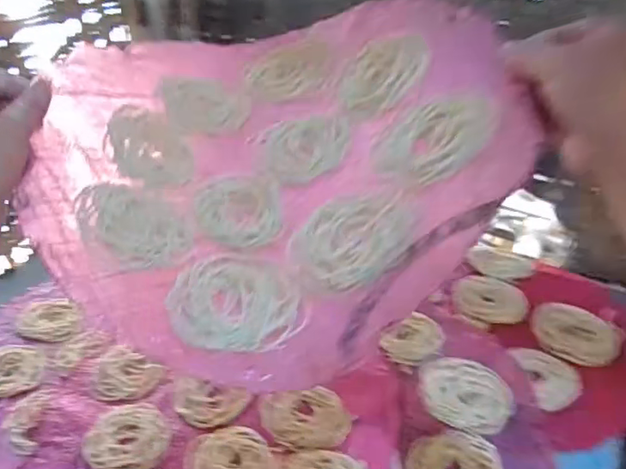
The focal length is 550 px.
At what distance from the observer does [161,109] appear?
437 millimetres

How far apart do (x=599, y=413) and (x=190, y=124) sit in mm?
431

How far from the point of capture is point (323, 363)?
0.32 m

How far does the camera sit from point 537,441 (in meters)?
0.49

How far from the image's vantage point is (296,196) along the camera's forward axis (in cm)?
39.6

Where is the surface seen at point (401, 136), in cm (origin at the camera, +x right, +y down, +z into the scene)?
(5.6, -6.3, 39.7)

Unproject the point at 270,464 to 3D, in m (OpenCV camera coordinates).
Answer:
(-0.037, 0.193, 0.443)

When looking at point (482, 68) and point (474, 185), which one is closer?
point (474, 185)

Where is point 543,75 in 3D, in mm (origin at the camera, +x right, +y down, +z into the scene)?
(124, -86, 346)

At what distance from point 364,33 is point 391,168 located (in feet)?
0.46

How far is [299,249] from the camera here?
36.6cm

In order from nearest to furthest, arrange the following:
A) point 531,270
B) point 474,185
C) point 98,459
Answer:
1. point 474,185
2. point 98,459
3. point 531,270

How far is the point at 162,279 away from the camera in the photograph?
334 mm

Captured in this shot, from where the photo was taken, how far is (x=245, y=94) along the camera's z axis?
0.48m

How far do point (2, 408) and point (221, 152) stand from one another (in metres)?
0.32

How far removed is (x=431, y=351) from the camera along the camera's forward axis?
0.56 meters

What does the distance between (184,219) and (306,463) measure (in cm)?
23.0

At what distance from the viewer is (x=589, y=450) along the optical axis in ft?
1.57

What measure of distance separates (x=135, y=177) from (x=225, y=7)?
0.62 metres

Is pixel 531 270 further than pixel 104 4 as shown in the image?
No

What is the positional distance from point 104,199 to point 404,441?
320 mm

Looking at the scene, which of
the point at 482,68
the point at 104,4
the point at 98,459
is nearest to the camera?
the point at 482,68

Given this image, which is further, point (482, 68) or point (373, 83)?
point (373, 83)
